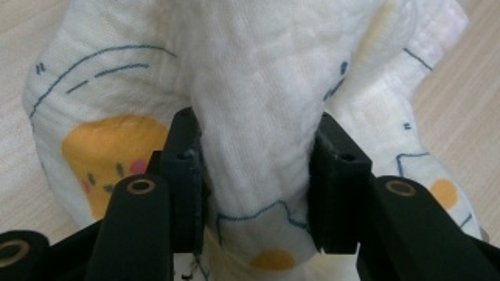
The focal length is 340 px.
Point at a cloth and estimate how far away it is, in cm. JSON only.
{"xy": [264, 24], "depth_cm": 7.7}
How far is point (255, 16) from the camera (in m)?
0.076
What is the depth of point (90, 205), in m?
0.099
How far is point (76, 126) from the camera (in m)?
0.096
